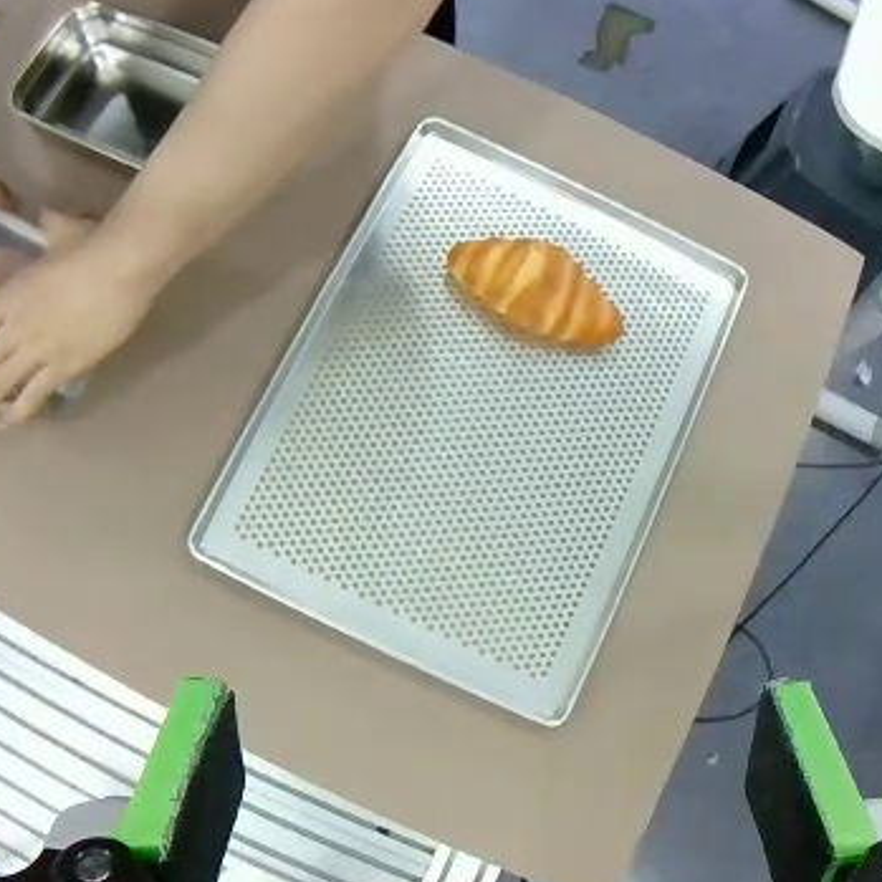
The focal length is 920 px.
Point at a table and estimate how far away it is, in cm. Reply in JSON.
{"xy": [11, 526], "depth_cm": 63.6}
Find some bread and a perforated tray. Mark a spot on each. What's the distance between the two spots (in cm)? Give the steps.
Bread: at (534, 291), depth ≈ 67.7 cm
Perforated tray: at (443, 526), depth ≈ 67.9 cm
Difference across the image ≈ 18.7 cm
Depth difference = 67.9 - 67.7 = 0.2 cm
Distance = √(difference across the image² + depth difference²) = √(18.7² + 0.2²) = 18.7 cm
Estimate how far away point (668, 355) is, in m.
0.73
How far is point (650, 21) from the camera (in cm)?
186.2
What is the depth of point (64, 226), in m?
0.58
